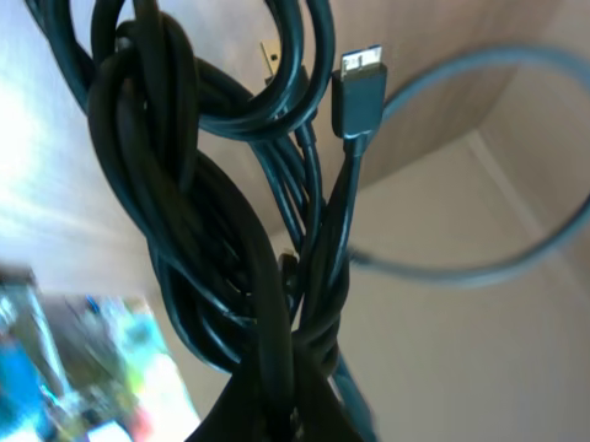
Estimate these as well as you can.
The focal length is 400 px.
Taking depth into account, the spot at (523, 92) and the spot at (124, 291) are 29.6 inches apart.
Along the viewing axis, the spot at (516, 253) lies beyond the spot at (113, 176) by 27.5 inches.
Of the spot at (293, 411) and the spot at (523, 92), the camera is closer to the spot at (293, 411).
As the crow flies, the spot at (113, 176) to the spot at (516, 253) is 33.3 inches.
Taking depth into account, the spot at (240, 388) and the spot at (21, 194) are 14.4 inches apart.
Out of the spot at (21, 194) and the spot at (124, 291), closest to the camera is the spot at (21, 194).
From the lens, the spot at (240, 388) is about 2.7 inches away.
